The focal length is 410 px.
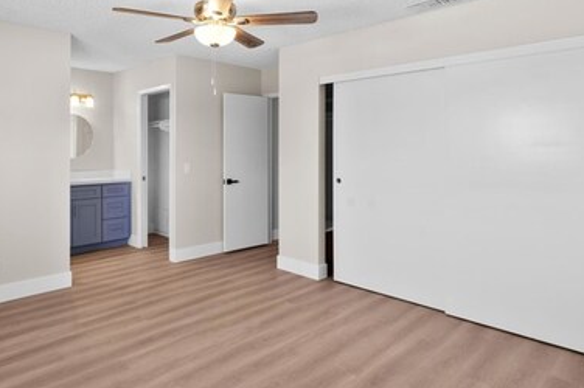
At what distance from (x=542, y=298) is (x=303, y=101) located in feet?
8.13

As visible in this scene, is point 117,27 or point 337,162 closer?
point 117,27

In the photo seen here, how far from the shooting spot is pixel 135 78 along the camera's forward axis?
198 inches

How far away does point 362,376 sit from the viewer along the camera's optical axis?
2570 millimetres

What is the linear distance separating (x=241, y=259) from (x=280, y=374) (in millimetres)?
2426

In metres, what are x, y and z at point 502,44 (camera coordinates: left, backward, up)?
(-1.45, -3.14, 1.08)

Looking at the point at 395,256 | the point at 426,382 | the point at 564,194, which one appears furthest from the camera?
the point at 395,256

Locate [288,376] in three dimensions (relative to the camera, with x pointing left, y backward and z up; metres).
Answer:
(0.05, -2.49, -1.02)

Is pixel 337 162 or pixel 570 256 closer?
pixel 570 256

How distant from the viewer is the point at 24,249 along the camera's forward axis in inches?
132

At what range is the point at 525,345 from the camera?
3.15 m

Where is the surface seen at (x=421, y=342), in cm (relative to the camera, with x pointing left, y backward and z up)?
(-82, -308, -97)

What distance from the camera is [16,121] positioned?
3.19 meters

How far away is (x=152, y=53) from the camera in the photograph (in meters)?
4.32

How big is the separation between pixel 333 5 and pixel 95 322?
9.84 feet

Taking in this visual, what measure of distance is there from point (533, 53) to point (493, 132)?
22.7 inches

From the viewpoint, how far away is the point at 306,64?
4184 mm

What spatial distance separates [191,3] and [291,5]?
76cm

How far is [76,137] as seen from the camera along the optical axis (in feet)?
17.0

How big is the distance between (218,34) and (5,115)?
2.13m

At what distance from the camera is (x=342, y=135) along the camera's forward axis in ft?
13.4

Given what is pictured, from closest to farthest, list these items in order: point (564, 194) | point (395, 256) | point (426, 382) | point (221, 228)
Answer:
point (426, 382) < point (564, 194) < point (395, 256) < point (221, 228)

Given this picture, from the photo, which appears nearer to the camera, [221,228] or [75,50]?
[75,50]
